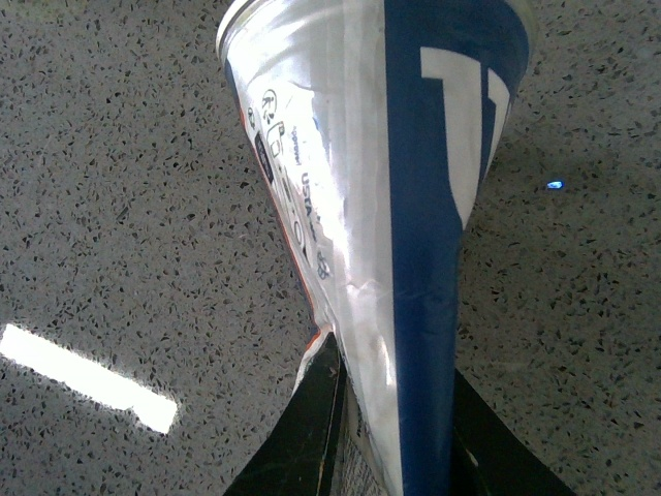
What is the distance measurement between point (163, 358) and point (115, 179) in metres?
0.08

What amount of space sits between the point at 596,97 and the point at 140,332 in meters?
0.19

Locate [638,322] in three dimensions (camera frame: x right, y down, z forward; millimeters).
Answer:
(104, 24, 138)

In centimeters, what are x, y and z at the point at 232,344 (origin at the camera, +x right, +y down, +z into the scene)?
(-3.8, 3.6, 16.1)

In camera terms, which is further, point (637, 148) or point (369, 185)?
point (637, 148)

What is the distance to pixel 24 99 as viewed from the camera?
0.590ft

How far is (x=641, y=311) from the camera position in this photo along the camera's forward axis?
0.451 feet

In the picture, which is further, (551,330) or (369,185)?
(551,330)

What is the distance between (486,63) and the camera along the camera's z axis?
67mm

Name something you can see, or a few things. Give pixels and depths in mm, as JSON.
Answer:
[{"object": "can", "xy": [383, 208], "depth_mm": 63}]

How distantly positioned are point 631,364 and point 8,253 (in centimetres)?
24.9

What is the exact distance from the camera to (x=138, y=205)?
0.17 metres

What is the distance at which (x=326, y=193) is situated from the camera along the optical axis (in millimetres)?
68

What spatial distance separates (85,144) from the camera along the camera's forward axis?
17.4 cm

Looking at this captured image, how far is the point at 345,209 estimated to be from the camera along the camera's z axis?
0.216 feet

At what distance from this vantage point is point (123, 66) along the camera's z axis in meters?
0.17

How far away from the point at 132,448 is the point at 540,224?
181 millimetres

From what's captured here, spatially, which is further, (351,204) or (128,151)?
(128,151)
